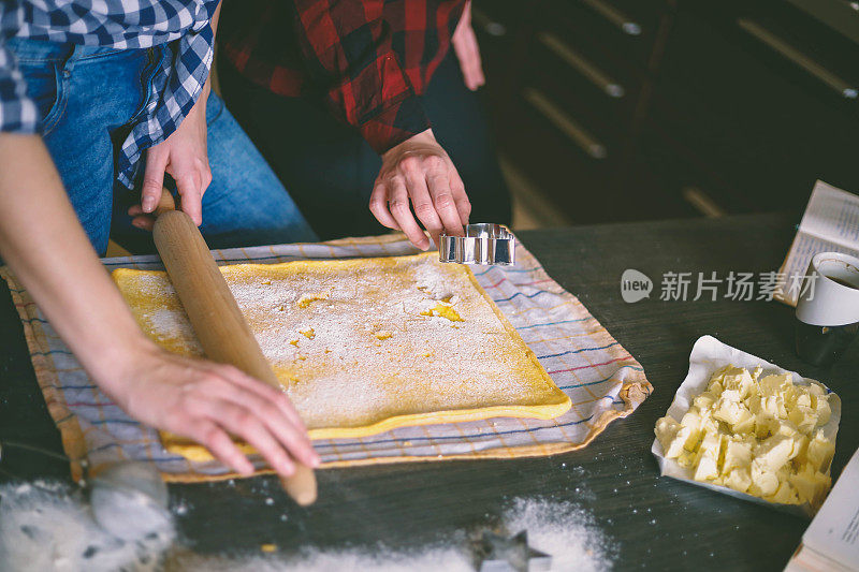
Question: dist the wooden rolling pin @ column 217, row 313 to the parchment paper in dish @ column 698, row 383? [cm]
Answer: about 49.3 centimetres

Question: In the real world, how wide is the parchment paper in dish @ column 698, row 383? [cm]
Answer: about 16.6 centimetres

Question: What's the physical length of the rolled dough sheet? [cm]
Answer: about 45.8 centimetres

Question: Give your best guess for how wide the wooden rolling pin @ column 217, row 313 is. [cm]
Answer: about 4.6 centimetres

